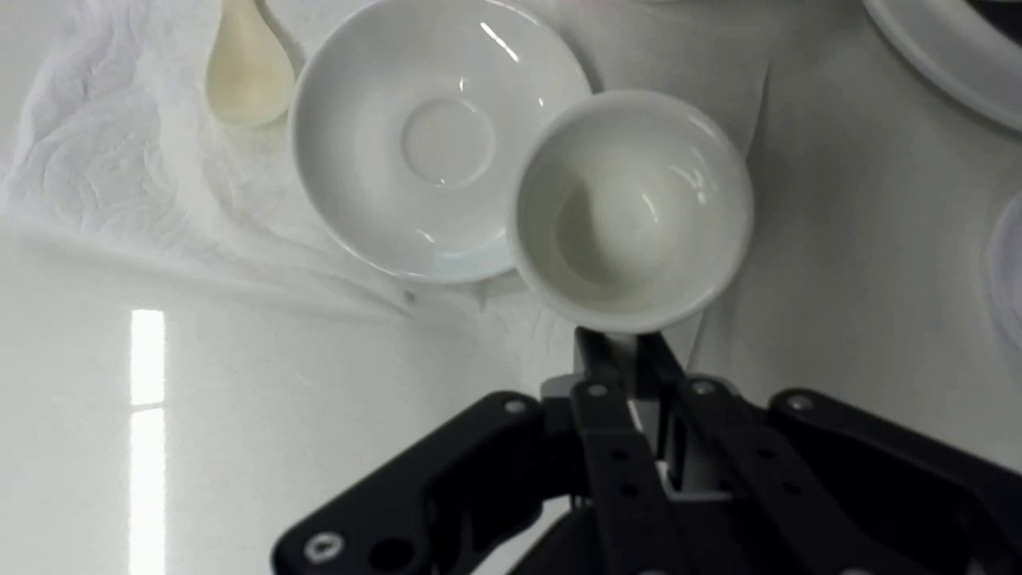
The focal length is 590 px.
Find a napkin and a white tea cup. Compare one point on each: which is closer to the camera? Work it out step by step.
Napkin: pixel (120, 160), depth ~ 23.6 cm
White tea cup: pixel (630, 211), depth ~ 18.9 cm
Comparison: 18.9 < 23.6
Closer: white tea cup
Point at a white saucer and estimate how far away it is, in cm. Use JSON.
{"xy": [447, 143], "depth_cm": 23.6}
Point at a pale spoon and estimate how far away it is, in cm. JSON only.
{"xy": [250, 79], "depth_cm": 23.7}
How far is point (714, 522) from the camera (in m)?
0.091
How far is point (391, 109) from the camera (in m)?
0.235
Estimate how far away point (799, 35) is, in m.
0.254
